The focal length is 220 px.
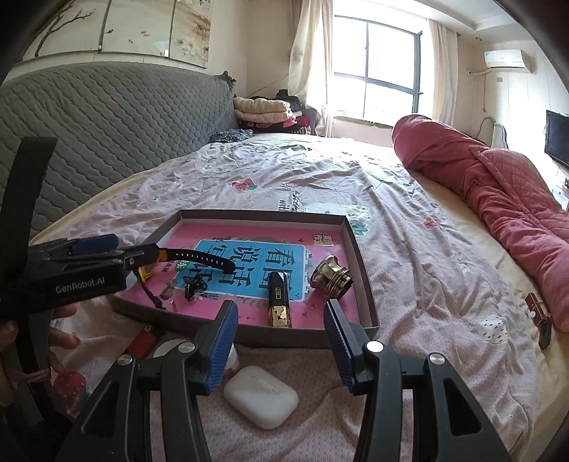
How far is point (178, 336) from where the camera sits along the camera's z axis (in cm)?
19.5

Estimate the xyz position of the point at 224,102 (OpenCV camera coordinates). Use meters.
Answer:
(-0.456, -1.160, 1.406)

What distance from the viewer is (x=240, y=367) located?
17.6cm

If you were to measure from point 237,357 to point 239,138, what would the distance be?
4.886 ft

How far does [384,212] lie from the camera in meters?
0.436

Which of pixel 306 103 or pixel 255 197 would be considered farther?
pixel 306 103

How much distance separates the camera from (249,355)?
18.5 cm

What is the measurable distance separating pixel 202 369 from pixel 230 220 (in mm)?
328

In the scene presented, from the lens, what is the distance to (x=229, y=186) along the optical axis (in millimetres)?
554

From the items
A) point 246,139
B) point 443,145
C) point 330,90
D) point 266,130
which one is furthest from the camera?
point 330,90

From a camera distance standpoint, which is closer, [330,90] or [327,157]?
[327,157]

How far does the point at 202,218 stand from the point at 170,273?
5.49 inches

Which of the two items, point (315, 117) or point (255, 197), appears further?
point (315, 117)

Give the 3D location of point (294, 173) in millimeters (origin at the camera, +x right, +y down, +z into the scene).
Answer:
(37, -228, 634)

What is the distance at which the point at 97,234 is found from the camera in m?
0.327

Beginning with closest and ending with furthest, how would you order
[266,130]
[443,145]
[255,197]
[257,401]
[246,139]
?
[257,401], [255,197], [443,145], [246,139], [266,130]

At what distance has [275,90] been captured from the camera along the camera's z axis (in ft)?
7.324

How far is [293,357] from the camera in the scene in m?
0.183

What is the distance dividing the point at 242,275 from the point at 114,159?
769mm

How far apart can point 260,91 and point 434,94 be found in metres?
2.308

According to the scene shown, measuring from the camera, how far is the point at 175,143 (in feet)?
3.139

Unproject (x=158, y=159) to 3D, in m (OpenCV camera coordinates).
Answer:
(-0.588, -0.425, 0.853)

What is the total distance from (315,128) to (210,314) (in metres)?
2.710
